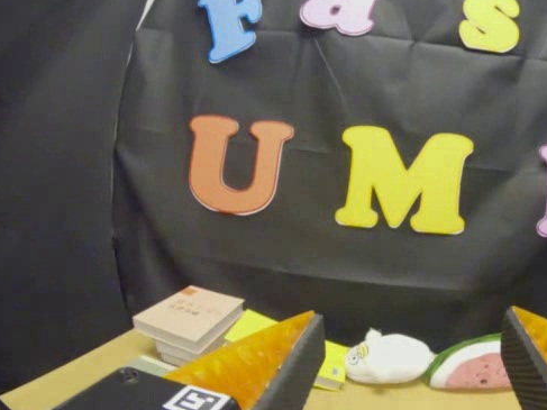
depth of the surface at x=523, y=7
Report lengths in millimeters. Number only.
782
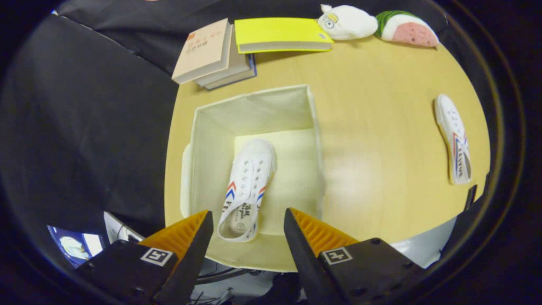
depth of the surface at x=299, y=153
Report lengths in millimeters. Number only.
352
